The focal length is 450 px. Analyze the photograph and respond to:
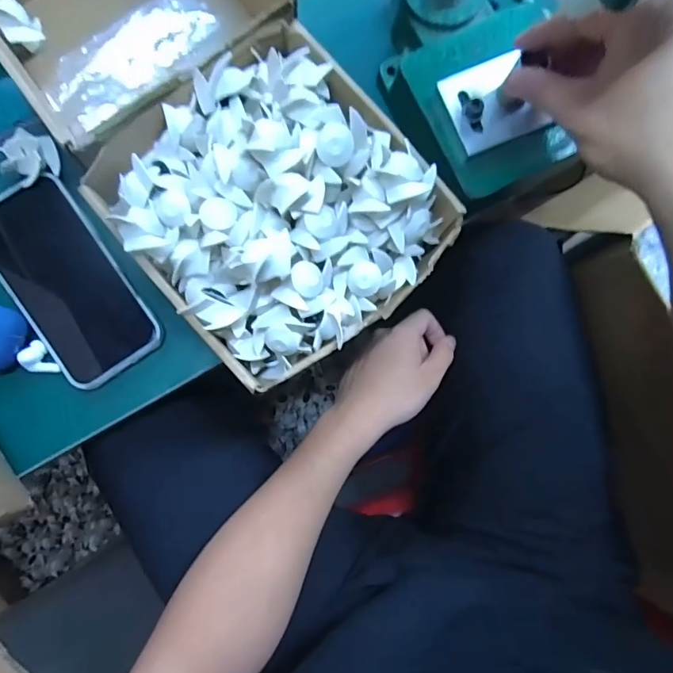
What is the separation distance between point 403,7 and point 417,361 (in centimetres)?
28.9

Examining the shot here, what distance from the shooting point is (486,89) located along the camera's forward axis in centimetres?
35.8

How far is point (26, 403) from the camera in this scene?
1.144ft

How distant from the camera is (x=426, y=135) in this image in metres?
0.375

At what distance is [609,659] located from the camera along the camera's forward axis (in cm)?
27.8

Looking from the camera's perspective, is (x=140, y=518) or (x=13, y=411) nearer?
(x=13, y=411)

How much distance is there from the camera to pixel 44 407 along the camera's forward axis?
35.2 centimetres

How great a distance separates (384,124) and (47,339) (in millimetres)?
302

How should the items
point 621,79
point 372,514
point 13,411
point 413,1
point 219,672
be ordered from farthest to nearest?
point 372,514
point 413,1
point 13,411
point 219,672
point 621,79

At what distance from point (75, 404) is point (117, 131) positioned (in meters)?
0.211

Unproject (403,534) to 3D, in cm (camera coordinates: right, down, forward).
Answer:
(7.6, 22.6, 49.3)

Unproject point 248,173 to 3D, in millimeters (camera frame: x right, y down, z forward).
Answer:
(-58, -106, 303)

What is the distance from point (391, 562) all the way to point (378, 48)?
514 millimetres

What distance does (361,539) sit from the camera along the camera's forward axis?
494 mm

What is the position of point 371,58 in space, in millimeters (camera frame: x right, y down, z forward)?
(34, -276, 477)

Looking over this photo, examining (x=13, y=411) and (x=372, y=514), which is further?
(x=372, y=514)

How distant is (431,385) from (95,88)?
38.3 cm

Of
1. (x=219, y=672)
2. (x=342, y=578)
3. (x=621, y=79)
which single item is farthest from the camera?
(x=342, y=578)

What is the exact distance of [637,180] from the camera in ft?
0.957

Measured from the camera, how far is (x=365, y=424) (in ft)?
1.227

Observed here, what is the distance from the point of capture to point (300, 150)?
30.0 cm

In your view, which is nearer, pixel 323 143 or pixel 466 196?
pixel 323 143

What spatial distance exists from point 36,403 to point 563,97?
43.8 cm
